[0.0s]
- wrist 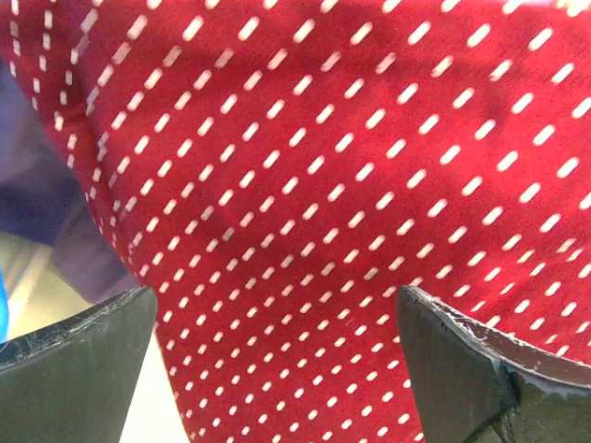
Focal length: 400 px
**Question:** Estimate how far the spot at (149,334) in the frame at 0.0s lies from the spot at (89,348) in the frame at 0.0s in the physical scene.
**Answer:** Around 0.042 m.

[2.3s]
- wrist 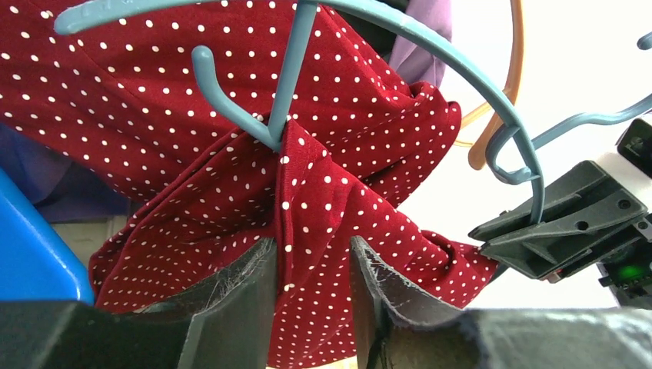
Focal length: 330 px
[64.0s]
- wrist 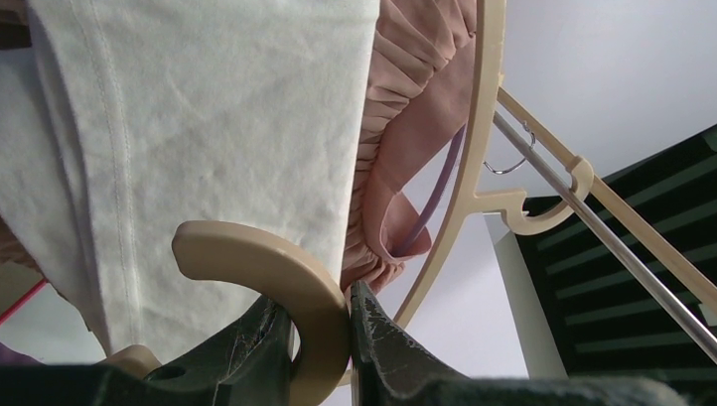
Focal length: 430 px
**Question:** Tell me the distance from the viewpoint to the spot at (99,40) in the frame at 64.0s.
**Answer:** It's about 0.166 m away.

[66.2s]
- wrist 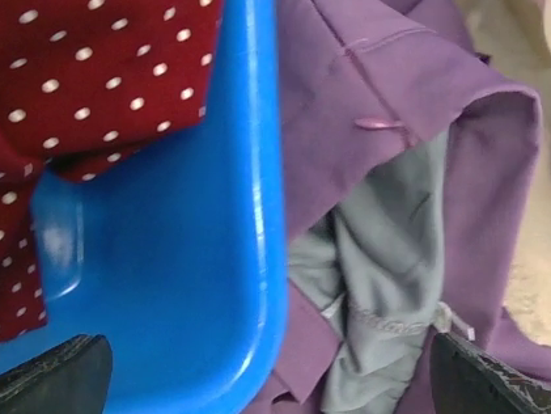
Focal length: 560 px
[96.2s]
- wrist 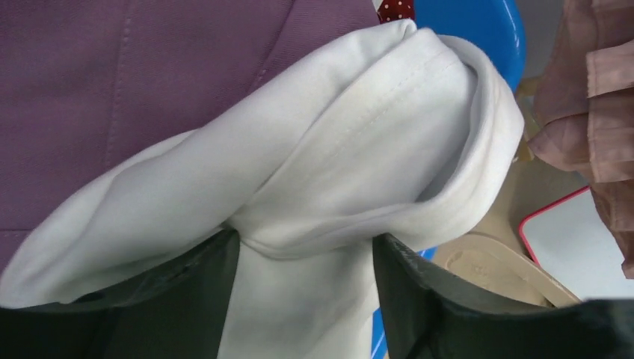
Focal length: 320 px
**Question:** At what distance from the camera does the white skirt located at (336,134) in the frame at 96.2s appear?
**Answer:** 0.121 m or so.

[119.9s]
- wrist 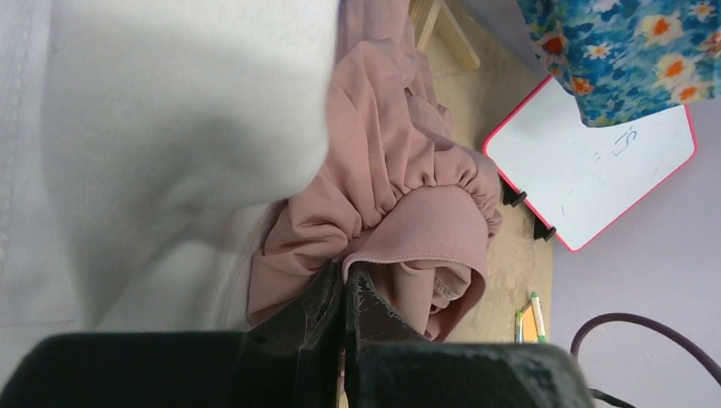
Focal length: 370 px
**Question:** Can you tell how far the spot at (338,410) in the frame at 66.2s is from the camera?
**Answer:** Close to 0.303 m.

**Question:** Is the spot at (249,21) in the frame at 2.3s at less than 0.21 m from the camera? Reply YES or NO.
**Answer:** YES.

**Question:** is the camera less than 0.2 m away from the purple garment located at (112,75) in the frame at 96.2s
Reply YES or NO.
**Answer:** YES.

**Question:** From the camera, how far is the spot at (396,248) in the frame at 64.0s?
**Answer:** About 0.404 m from the camera.

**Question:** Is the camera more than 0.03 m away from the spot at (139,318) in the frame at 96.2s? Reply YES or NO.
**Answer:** YES.

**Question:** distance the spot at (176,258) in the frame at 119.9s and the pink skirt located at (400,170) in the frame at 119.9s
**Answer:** The distance is about 0.100 m.

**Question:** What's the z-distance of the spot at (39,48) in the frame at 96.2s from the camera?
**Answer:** Roughly 0.109 m from the viewpoint.

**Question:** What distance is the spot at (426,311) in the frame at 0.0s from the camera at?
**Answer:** The camera is 0.114 m from the spot at (426,311) in the frame at 0.0s.

